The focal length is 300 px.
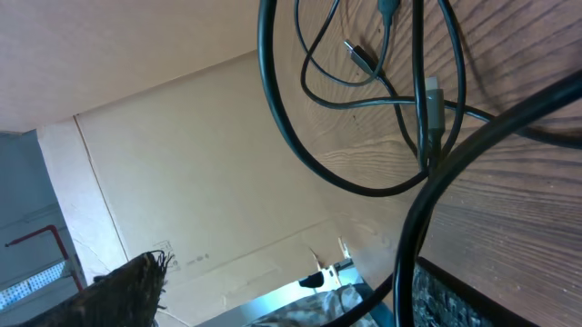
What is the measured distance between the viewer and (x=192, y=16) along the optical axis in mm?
635

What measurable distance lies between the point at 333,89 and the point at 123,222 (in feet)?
2.929

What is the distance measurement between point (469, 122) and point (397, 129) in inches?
3.93

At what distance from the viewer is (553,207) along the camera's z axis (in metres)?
0.160

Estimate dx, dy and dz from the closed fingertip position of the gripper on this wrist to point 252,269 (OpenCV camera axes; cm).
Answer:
(-12.3, 33.1, 91.1)

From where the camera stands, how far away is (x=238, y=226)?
1009 millimetres

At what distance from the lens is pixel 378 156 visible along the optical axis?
369mm

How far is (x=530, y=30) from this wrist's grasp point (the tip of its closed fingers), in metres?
0.150

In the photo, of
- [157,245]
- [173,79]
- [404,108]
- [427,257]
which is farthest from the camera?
[157,245]

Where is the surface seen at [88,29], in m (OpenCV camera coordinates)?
(-0.372, -0.247, 0.544)

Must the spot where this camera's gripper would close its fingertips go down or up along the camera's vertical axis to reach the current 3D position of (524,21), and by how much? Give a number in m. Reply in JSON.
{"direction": "up", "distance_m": 0.099}

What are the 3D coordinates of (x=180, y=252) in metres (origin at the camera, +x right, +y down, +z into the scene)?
(-0.364, 0.307, 0.992)

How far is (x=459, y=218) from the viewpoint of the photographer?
0.252 m

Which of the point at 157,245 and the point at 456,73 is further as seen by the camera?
the point at 157,245

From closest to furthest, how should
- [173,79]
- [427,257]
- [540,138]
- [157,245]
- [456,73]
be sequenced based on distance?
[540,138] < [456,73] < [427,257] < [173,79] < [157,245]

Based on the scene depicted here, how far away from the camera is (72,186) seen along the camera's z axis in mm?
988

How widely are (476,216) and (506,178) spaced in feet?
0.189

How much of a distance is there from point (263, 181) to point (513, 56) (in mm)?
904

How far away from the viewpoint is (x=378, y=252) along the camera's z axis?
575mm

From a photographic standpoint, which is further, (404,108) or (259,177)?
(259,177)

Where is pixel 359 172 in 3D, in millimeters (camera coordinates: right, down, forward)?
(114, 16, 473)

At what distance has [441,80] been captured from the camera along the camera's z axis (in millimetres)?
203

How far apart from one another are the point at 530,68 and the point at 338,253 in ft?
3.153

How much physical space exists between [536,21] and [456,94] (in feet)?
0.220

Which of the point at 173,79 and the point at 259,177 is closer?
the point at 173,79

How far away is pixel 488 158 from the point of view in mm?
190

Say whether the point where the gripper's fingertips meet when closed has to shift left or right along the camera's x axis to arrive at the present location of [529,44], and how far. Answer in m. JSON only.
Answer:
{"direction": "right", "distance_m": 0.112}
